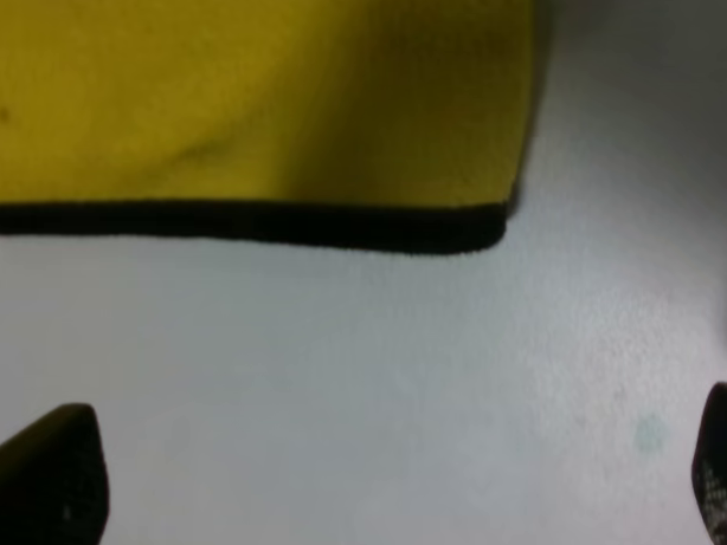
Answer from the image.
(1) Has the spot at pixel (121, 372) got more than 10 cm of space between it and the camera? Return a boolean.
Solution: true
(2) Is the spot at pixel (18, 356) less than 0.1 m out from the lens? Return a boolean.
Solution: false
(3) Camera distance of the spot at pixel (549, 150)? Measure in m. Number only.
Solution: 0.157
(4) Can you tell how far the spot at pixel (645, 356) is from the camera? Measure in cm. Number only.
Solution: 16.0
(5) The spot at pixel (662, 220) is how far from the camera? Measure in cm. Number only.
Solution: 15.0
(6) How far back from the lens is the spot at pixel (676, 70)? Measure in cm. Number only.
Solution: 14.1
